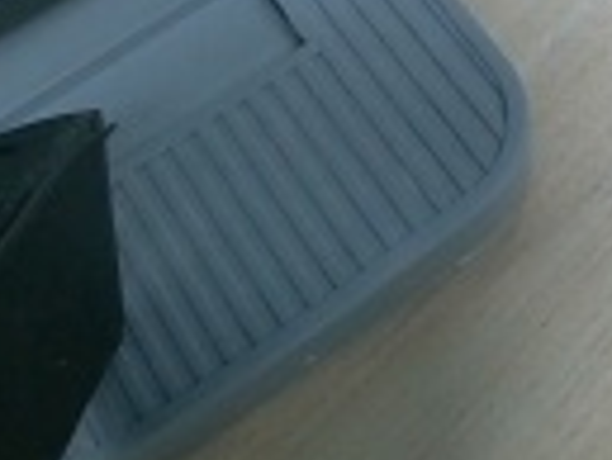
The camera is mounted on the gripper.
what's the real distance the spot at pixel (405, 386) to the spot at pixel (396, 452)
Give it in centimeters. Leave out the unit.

0.7

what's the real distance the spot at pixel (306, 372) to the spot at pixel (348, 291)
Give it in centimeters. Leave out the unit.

1.2

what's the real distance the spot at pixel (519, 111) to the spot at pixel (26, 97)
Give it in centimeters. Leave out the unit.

5.6

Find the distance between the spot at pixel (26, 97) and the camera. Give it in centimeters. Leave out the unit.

12.0

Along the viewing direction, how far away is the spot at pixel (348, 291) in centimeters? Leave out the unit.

10.7

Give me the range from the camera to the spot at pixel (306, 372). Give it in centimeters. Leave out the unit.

11.4

